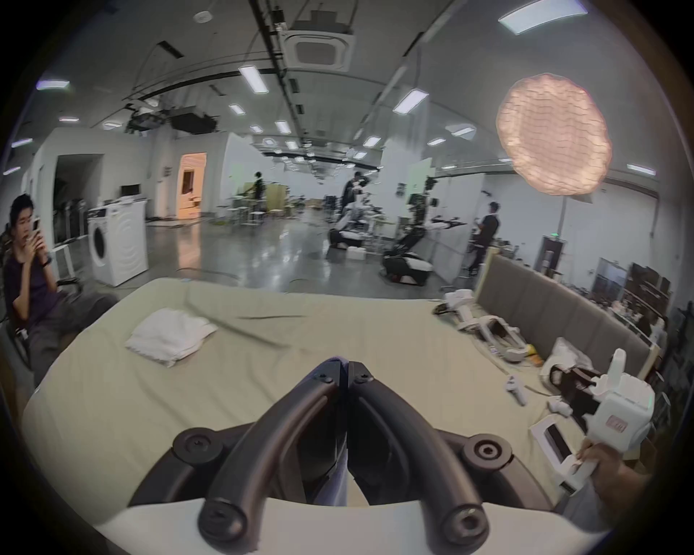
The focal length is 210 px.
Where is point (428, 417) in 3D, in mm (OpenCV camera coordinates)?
(206, 355, 417)

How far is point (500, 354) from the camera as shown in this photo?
66.7 cm

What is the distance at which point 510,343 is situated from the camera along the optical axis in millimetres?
708

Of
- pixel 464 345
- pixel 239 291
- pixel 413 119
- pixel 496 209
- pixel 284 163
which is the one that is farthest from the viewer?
pixel 284 163

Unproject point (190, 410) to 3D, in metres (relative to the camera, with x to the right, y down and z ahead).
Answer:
(-0.350, 0.295, 0.302)

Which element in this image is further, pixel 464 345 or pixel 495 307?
pixel 495 307

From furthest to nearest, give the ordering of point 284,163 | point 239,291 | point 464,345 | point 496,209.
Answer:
1. point 284,163
2. point 496,209
3. point 239,291
4. point 464,345

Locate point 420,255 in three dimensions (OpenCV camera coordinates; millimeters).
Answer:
(1484, -466, 3951)

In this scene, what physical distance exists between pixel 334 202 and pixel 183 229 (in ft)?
14.65

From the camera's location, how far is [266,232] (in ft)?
14.53

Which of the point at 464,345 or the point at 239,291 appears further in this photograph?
the point at 239,291

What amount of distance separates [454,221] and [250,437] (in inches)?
113.80

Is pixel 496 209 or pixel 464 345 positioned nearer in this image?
pixel 464 345

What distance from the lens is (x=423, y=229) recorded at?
2.58 meters

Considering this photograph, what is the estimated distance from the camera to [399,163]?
519.6 centimetres

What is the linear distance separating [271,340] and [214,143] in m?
7.19

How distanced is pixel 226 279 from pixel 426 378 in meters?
2.12

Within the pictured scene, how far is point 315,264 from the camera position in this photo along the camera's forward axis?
2885 millimetres

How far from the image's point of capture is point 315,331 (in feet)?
2.31

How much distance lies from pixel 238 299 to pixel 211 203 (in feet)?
20.91

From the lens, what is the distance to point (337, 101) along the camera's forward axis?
4826 mm

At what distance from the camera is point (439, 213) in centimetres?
334.8

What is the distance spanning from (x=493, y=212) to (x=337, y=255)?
3.50 metres
